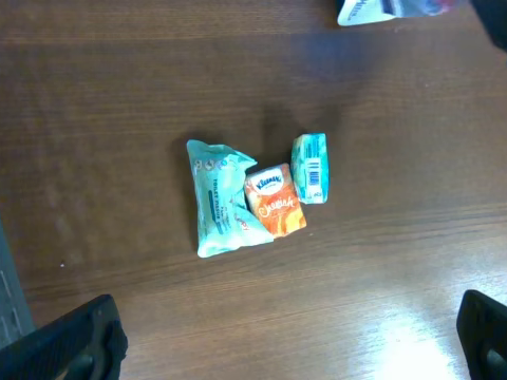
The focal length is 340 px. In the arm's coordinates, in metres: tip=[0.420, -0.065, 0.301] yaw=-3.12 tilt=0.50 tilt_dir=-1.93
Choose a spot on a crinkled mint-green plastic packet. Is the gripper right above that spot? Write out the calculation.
Crinkled mint-green plastic packet: at (232, 230)
Going straight down, the gripper lands at: (239, 224)
Error right in the picture ≈ -0.006 m
Error up in the picture ≈ -0.007 m
Picture right, in the arm's axes = (cos(yaw), sin(yaw)) = (cos(-3.12), sin(-3.12)) = (-1.000, -0.022)
Picture up, in the arm's axes = (-sin(yaw), cos(yaw)) = (0.022, -1.000)
Move = error right × picture right + error up × picture up = -0.006 × (-1.000, -0.022) + (-0.007) × (0.022, -1.000) = (0.006, 0.007) m
Goal = tip + move = (0.420, -0.065) + (0.006, 0.007) = (0.426, -0.058) m
Distance to move = √(0.006² + 0.007²) = 0.009 m
Lined up (within 0.02 m)? 0.009 < 0.02, so yes
